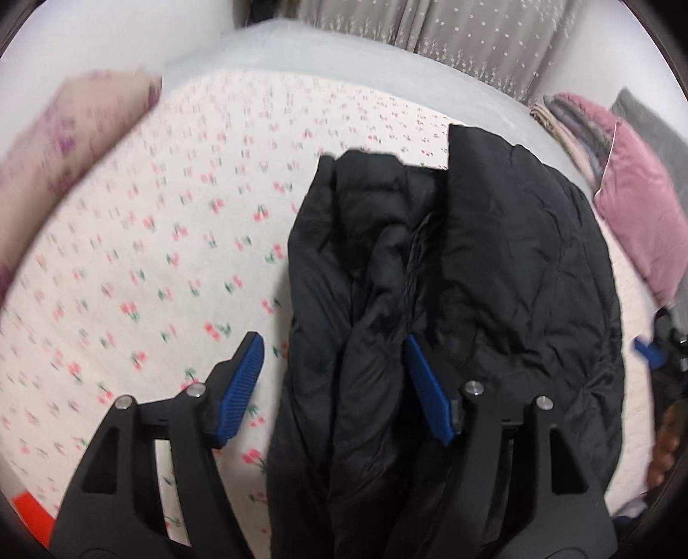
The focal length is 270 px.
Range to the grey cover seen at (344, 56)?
57.0 cm
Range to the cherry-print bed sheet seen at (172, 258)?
17.4 cm
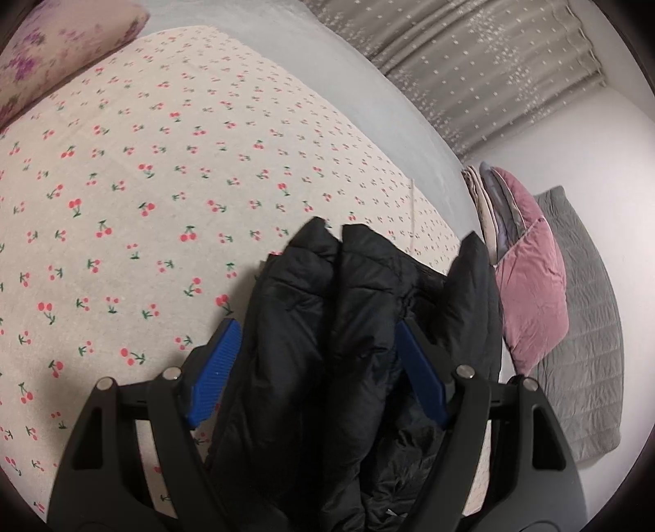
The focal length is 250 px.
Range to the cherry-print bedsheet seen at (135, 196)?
15.3 cm
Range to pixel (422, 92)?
192.7 cm
